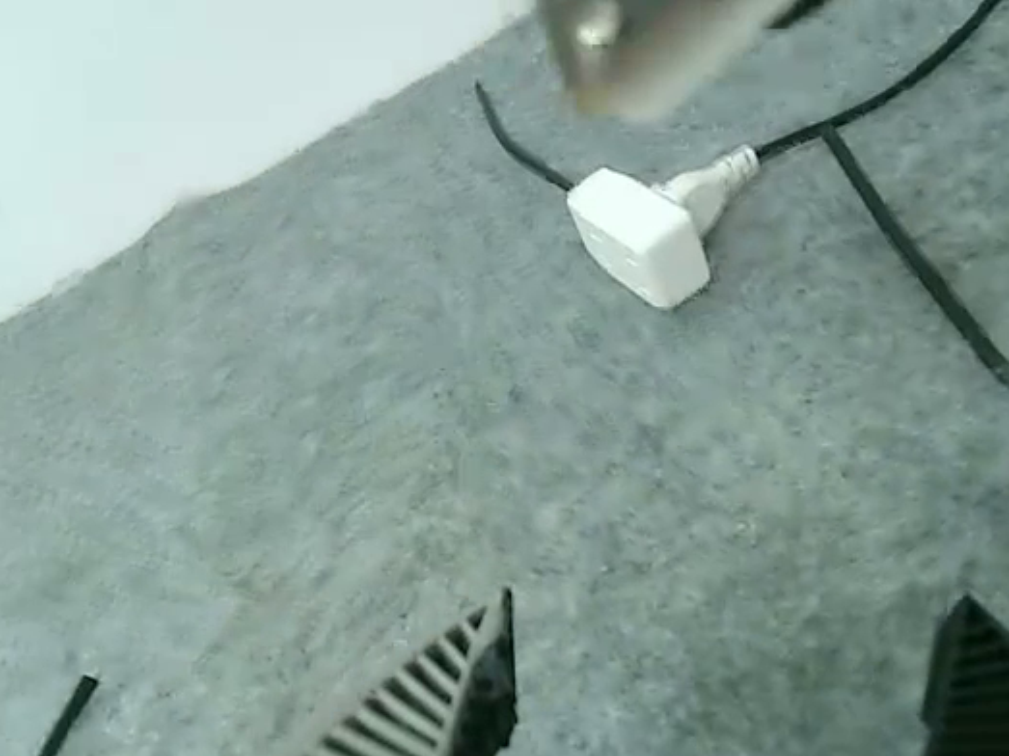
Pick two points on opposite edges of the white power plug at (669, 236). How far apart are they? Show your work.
Real span ≈ 3.8 cm
Edge pixels: (662, 185), (680, 303)
Span in pixels = √((680 - 662)² + (303 - 185)²) = 119 px
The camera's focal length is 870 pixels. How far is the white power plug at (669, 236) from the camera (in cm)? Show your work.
Distance from the camera = focal length · real span / span in pixels = 870 · 3.8 / 119 = 27.8 cm
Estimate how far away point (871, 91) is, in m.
0.304
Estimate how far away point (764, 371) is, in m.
0.255
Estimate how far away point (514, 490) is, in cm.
26.3
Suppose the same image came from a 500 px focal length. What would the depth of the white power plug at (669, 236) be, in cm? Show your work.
Distance from the camera = focal length · real span / span in pixels = 500 · 3.8 / 119 = 16.0 cm
